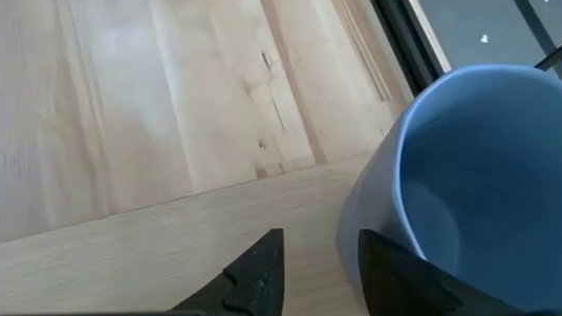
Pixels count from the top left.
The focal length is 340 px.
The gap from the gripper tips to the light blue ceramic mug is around 93 millimeters.
